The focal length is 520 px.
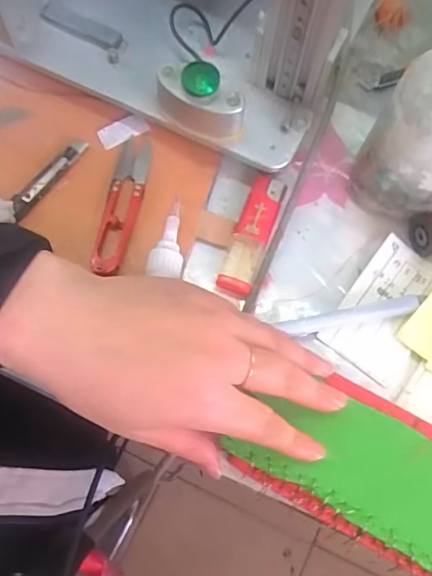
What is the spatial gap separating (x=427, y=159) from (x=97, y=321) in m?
0.21

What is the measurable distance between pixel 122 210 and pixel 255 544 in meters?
0.83

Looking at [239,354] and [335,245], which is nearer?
[239,354]

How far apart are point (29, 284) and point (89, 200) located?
0.457ft

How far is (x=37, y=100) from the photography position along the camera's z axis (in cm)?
39.3

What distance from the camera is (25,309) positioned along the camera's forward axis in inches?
9.18

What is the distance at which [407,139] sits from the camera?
12.27 inches

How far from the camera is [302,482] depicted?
11.15 inches

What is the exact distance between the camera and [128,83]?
38.5 centimetres

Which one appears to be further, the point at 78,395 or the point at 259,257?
the point at 259,257

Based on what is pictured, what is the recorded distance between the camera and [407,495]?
28.9cm

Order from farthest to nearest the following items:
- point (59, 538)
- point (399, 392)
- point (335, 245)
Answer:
point (59, 538) > point (335, 245) > point (399, 392)

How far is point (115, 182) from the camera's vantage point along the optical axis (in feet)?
1.21

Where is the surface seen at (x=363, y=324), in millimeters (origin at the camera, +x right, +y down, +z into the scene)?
(95, 27, 338)

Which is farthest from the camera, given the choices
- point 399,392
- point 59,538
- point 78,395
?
point 59,538

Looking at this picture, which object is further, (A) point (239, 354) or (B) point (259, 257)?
(B) point (259, 257)

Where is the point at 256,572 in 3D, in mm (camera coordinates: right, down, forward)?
(78, 555, 938)

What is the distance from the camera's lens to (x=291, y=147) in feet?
1.21

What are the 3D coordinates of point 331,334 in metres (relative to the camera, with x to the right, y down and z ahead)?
(0.074, 0.033, 0.335)

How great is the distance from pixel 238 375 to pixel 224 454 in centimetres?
7.4

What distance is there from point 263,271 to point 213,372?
132 mm

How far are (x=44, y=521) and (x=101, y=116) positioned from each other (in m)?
0.33

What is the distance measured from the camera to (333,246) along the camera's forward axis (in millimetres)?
367
